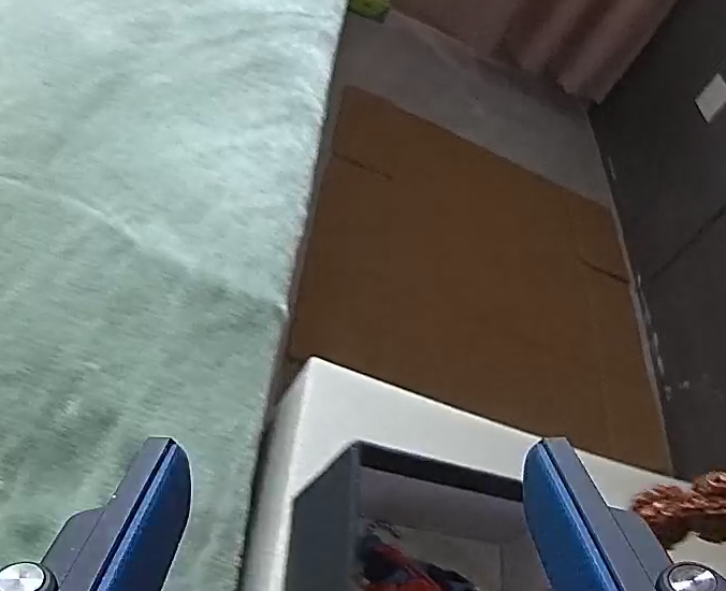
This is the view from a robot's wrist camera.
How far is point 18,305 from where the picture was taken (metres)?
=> 0.246 m
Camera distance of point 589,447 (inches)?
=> 38.4 in
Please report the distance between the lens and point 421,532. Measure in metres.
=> 0.263 m
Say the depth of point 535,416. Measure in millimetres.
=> 971 mm
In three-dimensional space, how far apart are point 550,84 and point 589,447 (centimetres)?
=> 112.4 cm
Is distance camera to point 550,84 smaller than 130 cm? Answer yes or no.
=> no
